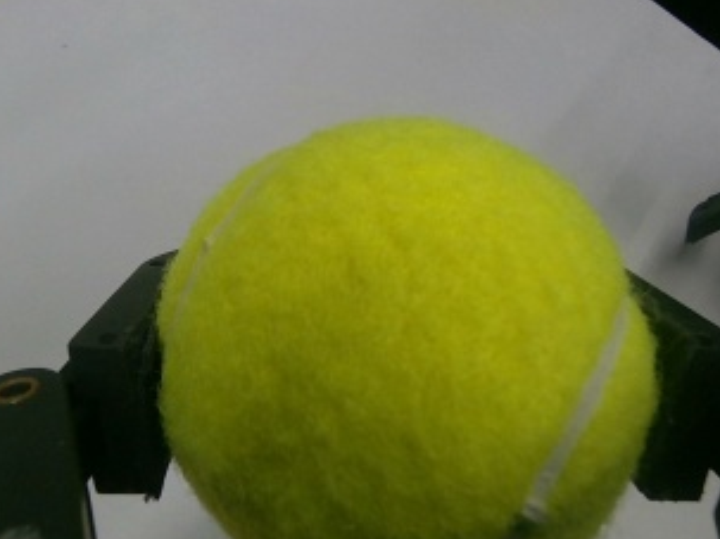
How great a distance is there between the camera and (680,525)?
0.848 feet

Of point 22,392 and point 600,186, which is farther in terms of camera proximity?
point 600,186

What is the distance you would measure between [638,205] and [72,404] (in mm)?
345

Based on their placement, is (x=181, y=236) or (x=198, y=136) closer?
(x=181, y=236)

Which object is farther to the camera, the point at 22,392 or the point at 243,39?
the point at 243,39

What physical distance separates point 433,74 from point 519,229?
0.305 meters

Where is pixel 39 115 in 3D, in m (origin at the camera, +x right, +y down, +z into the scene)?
(-0.155, -0.075, 0.237)

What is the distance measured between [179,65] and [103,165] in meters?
0.073

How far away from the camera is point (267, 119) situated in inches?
10.85

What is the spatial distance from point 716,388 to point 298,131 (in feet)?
0.780

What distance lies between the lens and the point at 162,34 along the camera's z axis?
275 millimetres

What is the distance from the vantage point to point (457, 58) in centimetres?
33.6

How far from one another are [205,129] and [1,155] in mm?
95

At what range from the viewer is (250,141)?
0.878 ft

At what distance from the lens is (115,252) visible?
22.4 cm

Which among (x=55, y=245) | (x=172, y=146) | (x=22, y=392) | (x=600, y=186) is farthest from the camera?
(x=600, y=186)

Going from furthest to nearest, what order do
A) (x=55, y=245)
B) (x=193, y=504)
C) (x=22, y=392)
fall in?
(x=55, y=245), (x=193, y=504), (x=22, y=392)

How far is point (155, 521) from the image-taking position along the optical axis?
191 mm

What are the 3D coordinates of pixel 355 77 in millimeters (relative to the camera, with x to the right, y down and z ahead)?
(-3, -113, 305)

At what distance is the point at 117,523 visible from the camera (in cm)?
18.7

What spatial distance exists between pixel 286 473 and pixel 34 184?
0.238 metres

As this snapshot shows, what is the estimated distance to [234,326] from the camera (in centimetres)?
4.3

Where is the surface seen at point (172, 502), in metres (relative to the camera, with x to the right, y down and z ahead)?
(-0.074, 0.091, 0.195)
